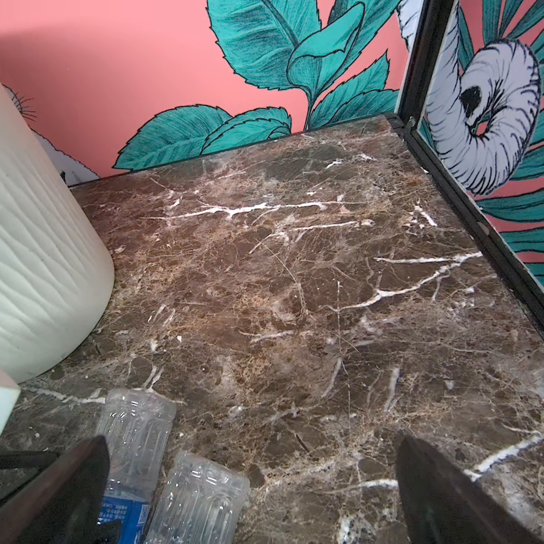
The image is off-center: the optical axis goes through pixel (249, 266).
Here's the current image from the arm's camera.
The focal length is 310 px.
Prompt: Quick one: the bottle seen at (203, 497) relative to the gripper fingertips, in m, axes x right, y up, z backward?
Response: -0.031, -0.090, -0.117

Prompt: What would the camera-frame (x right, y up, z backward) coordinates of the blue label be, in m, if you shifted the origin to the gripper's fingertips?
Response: -0.088, -0.107, -0.129

